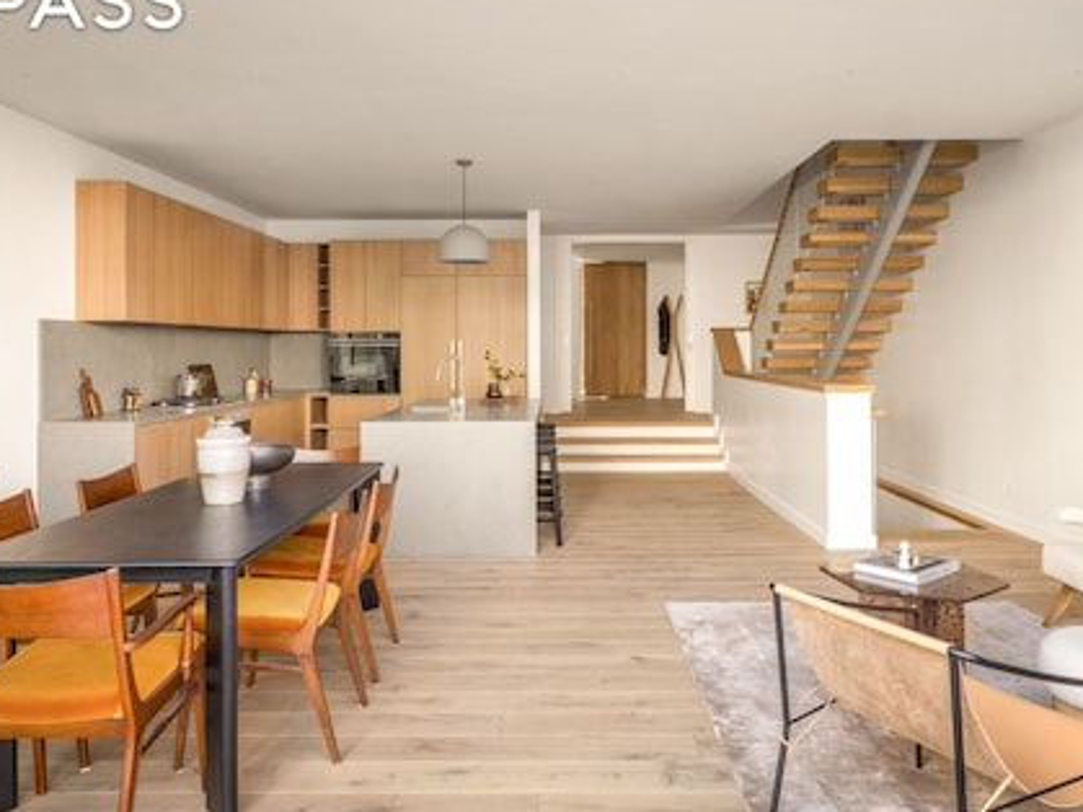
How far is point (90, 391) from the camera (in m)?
6.152
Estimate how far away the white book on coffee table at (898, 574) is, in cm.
340.3
